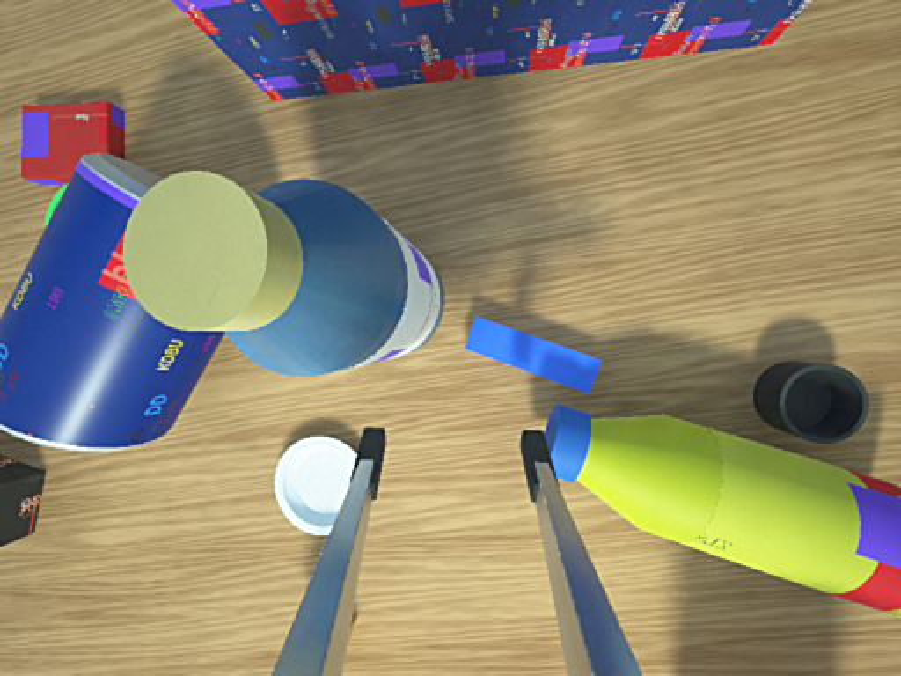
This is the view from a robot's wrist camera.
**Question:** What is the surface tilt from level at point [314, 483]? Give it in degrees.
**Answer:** 0°

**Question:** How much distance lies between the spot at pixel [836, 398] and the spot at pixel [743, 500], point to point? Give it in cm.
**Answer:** 7.9 cm

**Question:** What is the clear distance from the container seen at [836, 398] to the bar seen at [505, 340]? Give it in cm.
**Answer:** 7.0 cm

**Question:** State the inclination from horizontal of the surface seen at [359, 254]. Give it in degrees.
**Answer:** 59°

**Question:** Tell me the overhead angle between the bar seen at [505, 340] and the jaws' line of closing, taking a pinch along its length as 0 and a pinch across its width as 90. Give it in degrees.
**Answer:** 18°

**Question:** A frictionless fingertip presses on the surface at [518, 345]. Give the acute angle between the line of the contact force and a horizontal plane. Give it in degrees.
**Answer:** 90°

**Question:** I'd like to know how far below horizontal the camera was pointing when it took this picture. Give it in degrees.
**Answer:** 82°

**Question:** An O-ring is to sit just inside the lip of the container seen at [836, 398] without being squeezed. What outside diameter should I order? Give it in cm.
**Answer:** 2.9 cm

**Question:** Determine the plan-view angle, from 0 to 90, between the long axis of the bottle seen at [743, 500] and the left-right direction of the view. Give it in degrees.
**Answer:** 16°

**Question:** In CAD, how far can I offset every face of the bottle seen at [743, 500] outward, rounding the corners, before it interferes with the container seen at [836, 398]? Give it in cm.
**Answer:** 0.7 cm

